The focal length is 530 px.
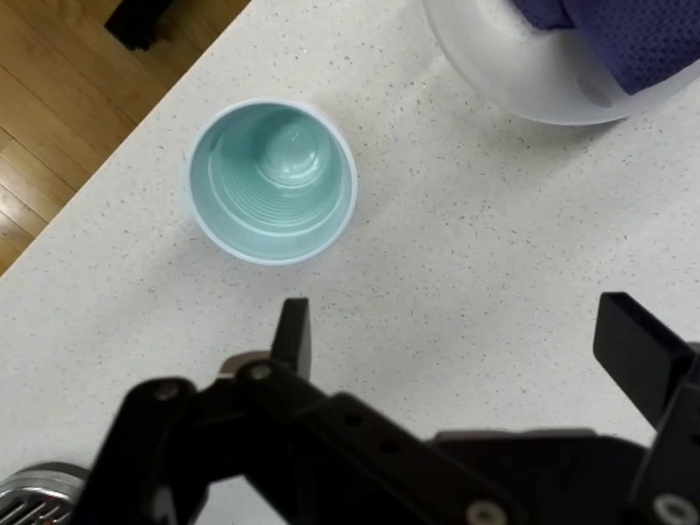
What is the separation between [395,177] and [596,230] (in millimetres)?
173

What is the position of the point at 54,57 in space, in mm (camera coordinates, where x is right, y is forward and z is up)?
(-628, 1140, 435)

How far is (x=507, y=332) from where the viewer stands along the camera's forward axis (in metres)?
0.473

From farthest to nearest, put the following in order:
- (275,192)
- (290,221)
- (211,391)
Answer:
1. (275,192)
2. (290,221)
3. (211,391)

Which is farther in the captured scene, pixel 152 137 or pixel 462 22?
pixel 152 137

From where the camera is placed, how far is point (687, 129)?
0.413 metres

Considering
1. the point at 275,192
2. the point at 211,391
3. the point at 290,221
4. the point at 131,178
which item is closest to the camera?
the point at 211,391

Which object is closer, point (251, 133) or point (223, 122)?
point (223, 122)

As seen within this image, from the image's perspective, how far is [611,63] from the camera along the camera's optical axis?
325mm

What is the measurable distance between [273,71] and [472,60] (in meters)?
0.143

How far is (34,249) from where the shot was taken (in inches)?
17.29

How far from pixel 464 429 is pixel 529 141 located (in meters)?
0.271

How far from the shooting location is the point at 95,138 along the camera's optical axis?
1.204 m

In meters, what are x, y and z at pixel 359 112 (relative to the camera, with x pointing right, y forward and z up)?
(0.007, 0.406, 0.114)

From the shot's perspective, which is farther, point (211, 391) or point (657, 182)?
point (657, 182)

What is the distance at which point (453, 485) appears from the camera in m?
0.074

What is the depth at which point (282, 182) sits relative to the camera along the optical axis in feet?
1.337

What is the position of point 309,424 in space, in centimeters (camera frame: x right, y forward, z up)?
(-0.7, 9.2, -2.8)

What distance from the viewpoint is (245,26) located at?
38.2 cm

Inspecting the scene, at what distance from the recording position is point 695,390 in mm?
98

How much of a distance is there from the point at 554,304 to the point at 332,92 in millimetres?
260

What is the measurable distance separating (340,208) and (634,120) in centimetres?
25.3

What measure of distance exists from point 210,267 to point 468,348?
236 millimetres
